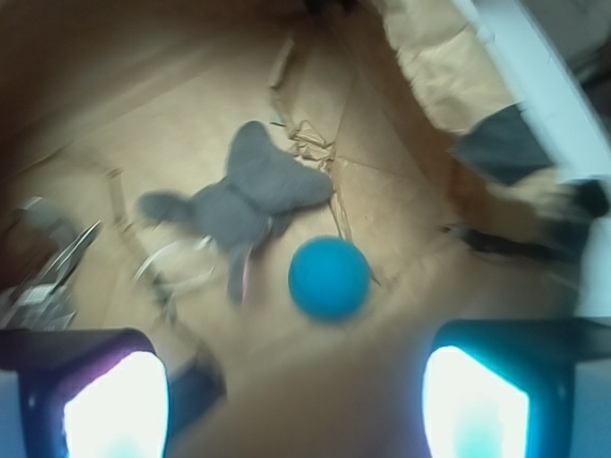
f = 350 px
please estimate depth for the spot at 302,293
I'd say 17cm.

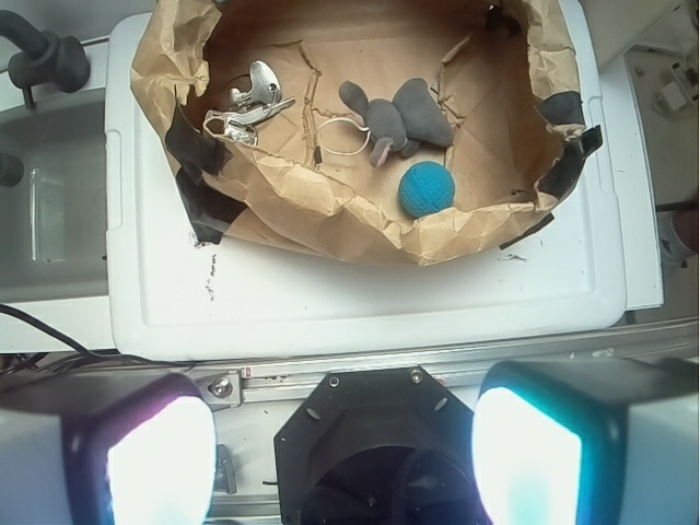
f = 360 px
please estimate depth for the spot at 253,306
I'd say 28cm.

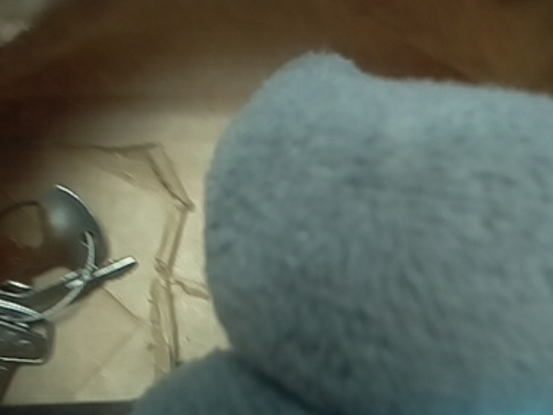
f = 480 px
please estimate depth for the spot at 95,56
I'd say 19cm.

